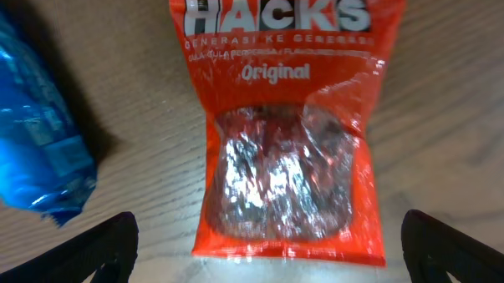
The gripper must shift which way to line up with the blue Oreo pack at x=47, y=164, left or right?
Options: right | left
left
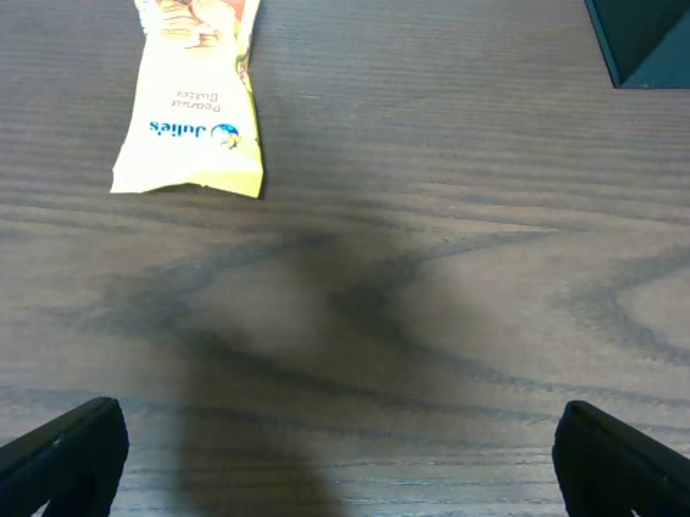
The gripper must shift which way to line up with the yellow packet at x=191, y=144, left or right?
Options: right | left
left
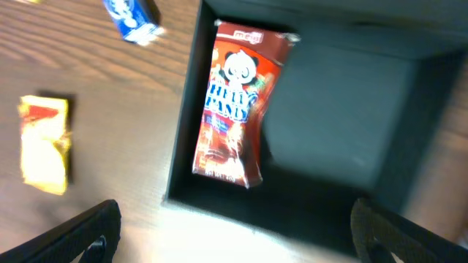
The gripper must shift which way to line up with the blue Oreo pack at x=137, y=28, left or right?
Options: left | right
left
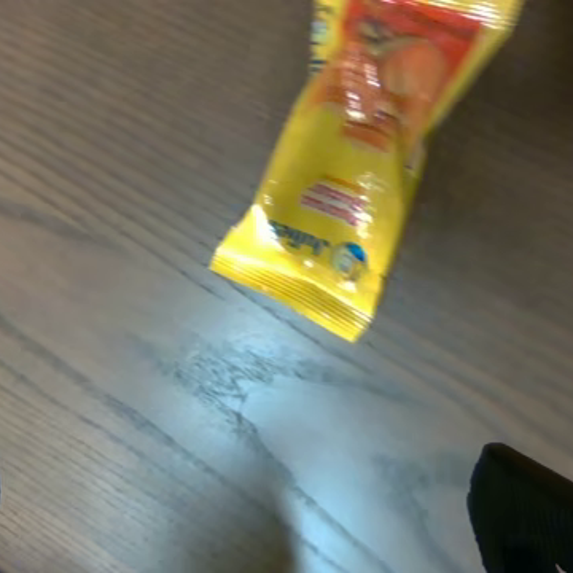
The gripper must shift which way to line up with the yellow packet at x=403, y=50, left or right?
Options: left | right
right
